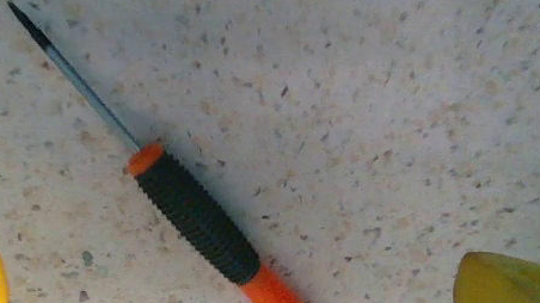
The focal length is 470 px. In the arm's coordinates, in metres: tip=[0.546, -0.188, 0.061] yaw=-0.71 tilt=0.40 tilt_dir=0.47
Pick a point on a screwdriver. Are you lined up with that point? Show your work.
Screwdriver: pixel (176, 192)
Spot straight below the gripper: (208, 217)
Gap right in the picture: about -0.009 m
Gap up in the picture: about 0.007 m
Picture right, in the arm's axes = (cos(yaw), sin(yaw)) = (cos(-0.71), sin(-0.71)) = (0.758, -0.652)
Picture up, in the arm's axes = (-sin(yaw), cos(yaw)) = (0.652, 0.758)
Move = gap right * picture right + gap up * picture up = -0.009 * (0.758, -0.652) + 0.007 * (0.652, 0.758) = (-0.002, 0.011) m
New position = tip + move = (0.546, -0.188) + (-0.002, 0.011) = (0.544, -0.177) m
Length of the move = sqrt((-0.002)^2 + 0.011^2) = 0.011 m
Lined up (within 0.02 m)? 0.011 < 0.02, so yes
